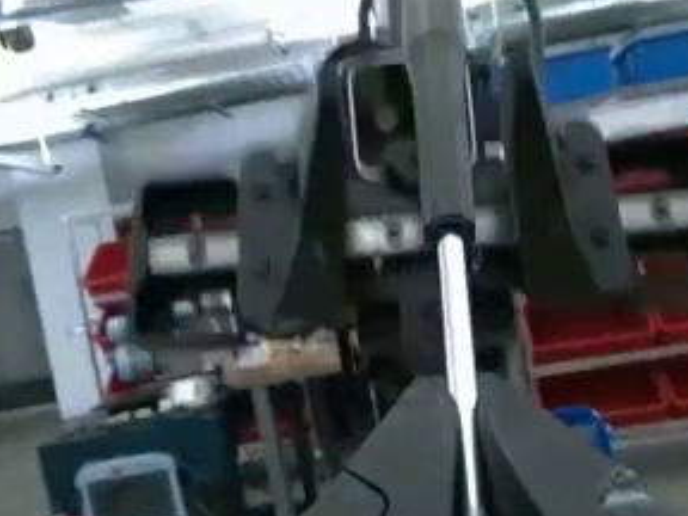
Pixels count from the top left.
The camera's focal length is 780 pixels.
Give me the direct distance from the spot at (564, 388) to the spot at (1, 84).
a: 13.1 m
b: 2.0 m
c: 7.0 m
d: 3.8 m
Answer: d
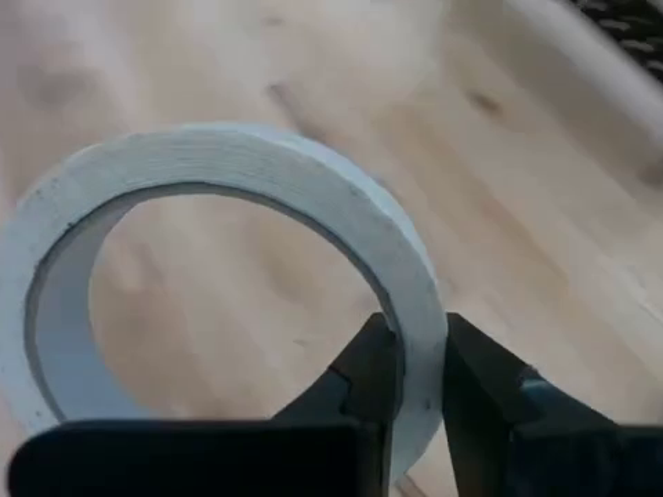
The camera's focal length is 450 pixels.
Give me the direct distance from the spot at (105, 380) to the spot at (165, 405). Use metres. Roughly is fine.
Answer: 0.1 m
